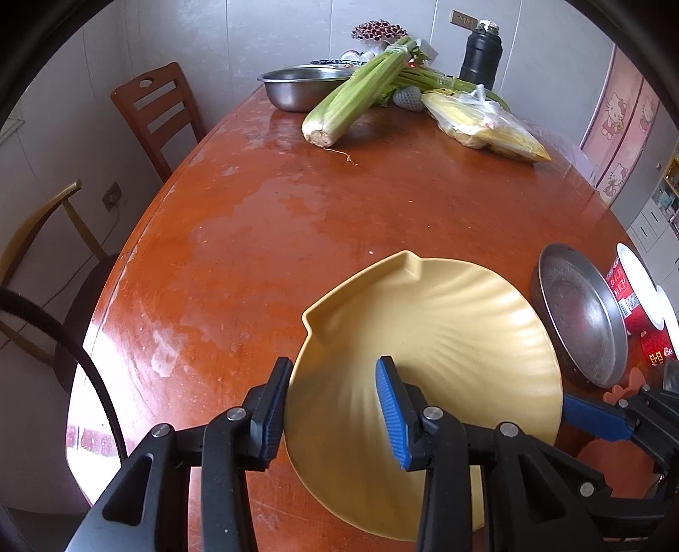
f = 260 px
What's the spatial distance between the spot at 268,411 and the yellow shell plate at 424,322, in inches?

3.9 inches.

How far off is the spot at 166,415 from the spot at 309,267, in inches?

5.1 inches.

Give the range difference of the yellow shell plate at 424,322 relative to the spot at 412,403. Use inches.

2.2 inches.

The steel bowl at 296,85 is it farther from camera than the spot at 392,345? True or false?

True.

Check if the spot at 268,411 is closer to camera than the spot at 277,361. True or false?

True.

